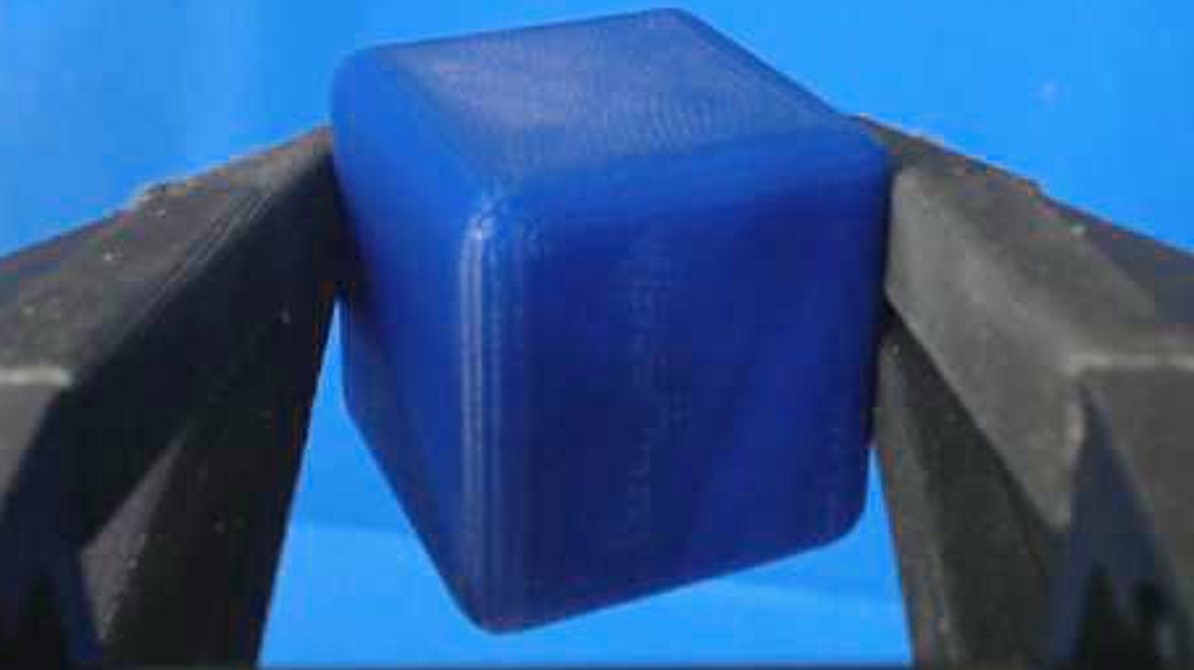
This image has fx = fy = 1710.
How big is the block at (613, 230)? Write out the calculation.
Physical size: about 5.0 cm
Edges: (604, 19), (631, 599)
Size in the image = sqrt((631 - 604)^2 + (599 - 19)^2) = 581 px
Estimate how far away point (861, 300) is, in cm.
12.8
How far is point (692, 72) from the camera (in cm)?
14.2
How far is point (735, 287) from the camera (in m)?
0.129
